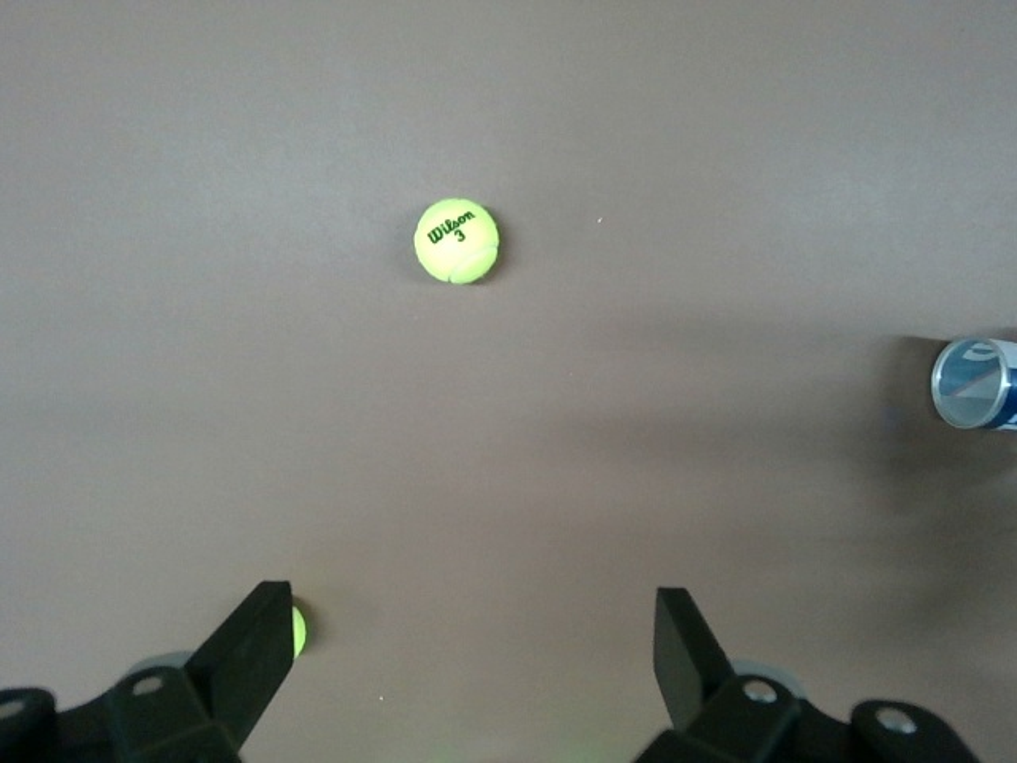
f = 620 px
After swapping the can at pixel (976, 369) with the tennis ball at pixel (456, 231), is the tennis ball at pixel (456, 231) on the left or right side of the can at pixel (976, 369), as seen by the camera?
Right
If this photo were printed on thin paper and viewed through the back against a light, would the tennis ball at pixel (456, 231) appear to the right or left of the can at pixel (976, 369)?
Right
